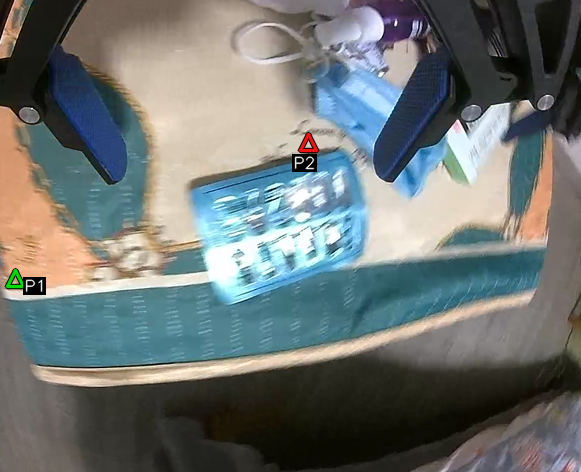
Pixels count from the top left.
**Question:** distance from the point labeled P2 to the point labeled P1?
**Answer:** My estimate is 19.4 cm.

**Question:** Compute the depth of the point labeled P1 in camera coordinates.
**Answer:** It's 12.8 cm away.

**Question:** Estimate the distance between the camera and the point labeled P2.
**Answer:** 17.3 cm.

